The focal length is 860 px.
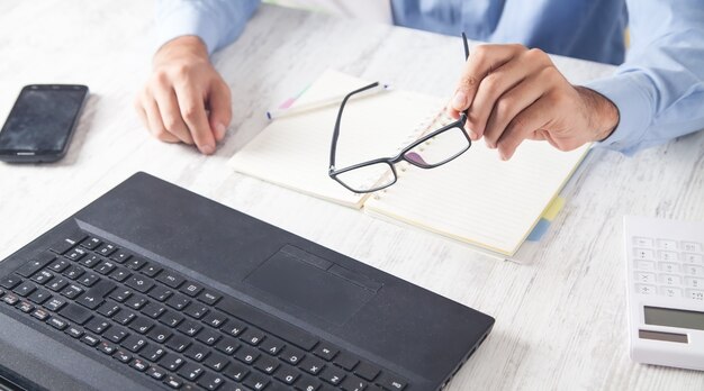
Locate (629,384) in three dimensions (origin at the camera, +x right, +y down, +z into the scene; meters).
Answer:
(0.24, 0.16, 0.74)

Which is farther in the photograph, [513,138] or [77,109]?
[77,109]

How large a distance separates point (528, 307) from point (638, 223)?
154 mm

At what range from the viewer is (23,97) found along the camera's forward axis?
1.12m

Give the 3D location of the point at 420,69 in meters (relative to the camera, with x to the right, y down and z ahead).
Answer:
(0.09, -0.17, 1.15)

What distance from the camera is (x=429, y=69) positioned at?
1150 mm

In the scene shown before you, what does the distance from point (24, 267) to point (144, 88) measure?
321mm

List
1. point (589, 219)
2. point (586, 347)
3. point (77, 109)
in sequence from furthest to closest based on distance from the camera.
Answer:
point (77, 109), point (589, 219), point (586, 347)

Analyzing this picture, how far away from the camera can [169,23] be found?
4.04ft

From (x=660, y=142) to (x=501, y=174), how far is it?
21cm

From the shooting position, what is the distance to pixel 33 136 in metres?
1.04

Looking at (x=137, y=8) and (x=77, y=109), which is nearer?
(x=77, y=109)

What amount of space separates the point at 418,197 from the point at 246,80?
354 millimetres

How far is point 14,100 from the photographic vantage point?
1133mm

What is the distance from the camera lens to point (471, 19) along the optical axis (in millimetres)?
1374

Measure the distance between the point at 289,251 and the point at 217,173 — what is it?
0.19m

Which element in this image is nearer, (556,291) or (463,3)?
(556,291)

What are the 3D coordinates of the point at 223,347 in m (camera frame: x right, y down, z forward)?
(-0.11, 0.13, 0.75)

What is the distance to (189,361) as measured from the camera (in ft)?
2.42

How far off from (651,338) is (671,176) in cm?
28

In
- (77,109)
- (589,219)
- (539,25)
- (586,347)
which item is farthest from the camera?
(539,25)

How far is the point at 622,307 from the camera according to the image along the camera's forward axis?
0.81 metres

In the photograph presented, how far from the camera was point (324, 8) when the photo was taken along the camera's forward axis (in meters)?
1.48
